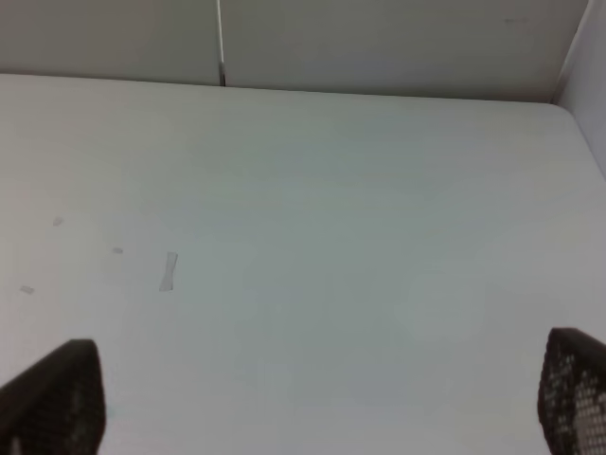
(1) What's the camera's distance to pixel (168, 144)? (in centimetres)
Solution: 60.1 cm.
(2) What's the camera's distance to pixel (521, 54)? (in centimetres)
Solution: 66.4 cm.
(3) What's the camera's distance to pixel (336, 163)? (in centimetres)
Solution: 59.4 cm.
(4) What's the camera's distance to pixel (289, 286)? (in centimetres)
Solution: 47.6 cm.
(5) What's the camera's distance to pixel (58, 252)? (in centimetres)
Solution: 48.9 cm.
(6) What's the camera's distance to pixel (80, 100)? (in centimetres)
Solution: 64.8 cm.
